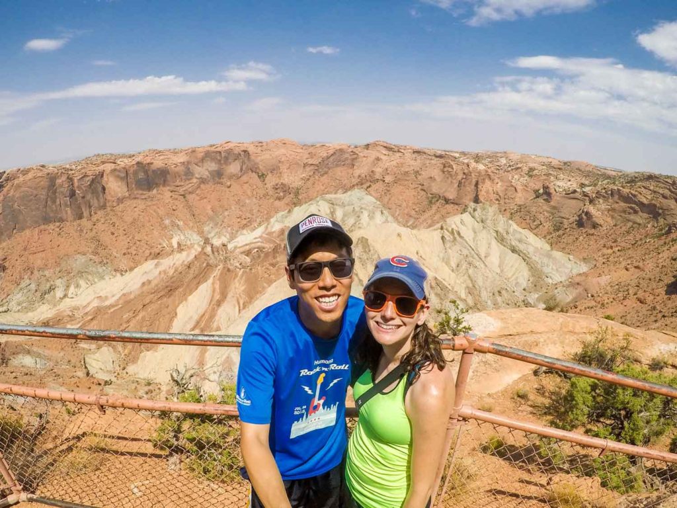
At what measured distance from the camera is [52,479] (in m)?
4.50

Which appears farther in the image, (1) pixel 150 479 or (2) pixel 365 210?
(2) pixel 365 210

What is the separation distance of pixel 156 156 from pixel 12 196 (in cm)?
2634

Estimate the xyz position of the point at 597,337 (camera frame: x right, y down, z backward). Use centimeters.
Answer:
(980, 316, -1480)

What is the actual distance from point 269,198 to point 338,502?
76868 mm

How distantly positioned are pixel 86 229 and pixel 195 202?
58.0 ft

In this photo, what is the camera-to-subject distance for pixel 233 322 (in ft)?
100

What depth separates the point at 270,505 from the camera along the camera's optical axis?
6.18 ft

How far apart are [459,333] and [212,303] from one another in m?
24.6

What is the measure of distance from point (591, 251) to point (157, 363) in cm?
4705

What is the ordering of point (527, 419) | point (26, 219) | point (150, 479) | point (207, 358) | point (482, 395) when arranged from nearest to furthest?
point (150, 479)
point (527, 419)
point (482, 395)
point (207, 358)
point (26, 219)

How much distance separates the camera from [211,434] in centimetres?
565

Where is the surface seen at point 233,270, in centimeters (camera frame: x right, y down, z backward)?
(-988, 159, -3694)

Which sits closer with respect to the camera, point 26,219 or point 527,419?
point 527,419

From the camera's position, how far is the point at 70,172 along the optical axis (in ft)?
206

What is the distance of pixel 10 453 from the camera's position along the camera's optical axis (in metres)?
5.14

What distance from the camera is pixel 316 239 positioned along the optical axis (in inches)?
82.0

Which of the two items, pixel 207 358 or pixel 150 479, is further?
pixel 207 358

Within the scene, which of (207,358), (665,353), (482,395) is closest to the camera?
(482,395)

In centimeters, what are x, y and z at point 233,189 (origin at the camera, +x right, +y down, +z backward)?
(-2066, -1263, -7675)

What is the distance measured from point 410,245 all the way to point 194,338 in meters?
34.7

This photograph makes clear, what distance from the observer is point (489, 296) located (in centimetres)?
3584

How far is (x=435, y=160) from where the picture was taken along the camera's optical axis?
2908 inches
